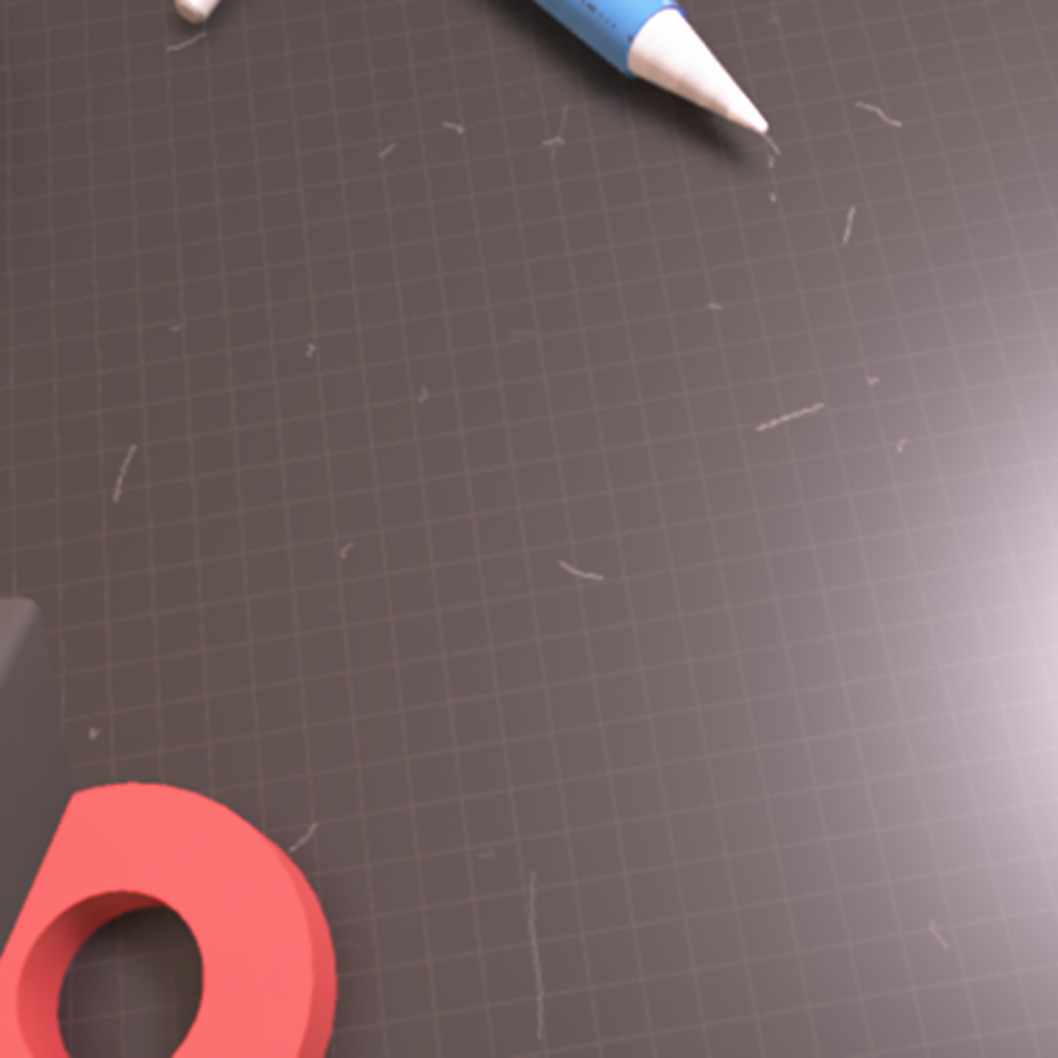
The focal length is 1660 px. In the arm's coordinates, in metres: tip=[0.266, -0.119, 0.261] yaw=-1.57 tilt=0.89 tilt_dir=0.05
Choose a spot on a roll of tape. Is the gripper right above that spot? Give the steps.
Roll of tape: pixel (214, 891)
Going straight down, the gripper lands at: (659, 971)
Gap right in the image ~ -0.075 m
Gap up in the image ~ 0.012 m
Image right, in the arm's axes = (cos(yaw), sin(yaw)) = (cos(-1.57), sin(-1.57)) = (0.001, -1.000)
Image up, in the arm's axes = (-sin(yaw), cos(yaw)) = (1.000, 0.001)
Move = gap right * image right + gap up * image up = -0.075 * (0.001, -1.000) + 0.012 * (1.000, 0.001) = (0.012, 0.075) m
Target = tip + move = (0.266, -0.119) + (0.012, 0.075) = (0.278, -0.044) m
Length of the move = sqrt(0.012**2 + 0.075**2) = 0.076 m
Lined up (within 0.02 m)? 0.076 >= 0.02, so no
